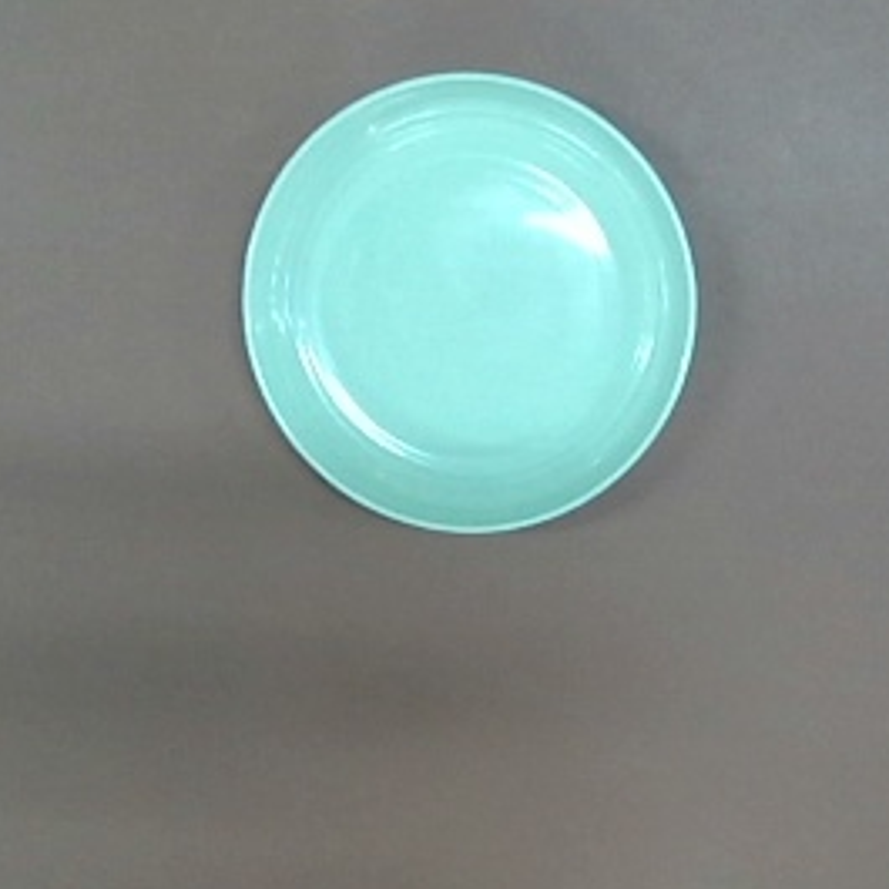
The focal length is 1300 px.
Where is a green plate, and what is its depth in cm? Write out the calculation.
Pixel: (471, 290)
Endpoints: (469, 75), (469, 531)
Size in the image = 531 − 75 = 456 px
Physical size ≈ 19.8 cm
Distance = focal length × physical size / size in the image = 1300 × 19.8 / 456 = 56.4 cm
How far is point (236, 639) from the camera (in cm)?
62.5
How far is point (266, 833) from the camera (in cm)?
64.5
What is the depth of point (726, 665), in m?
0.620
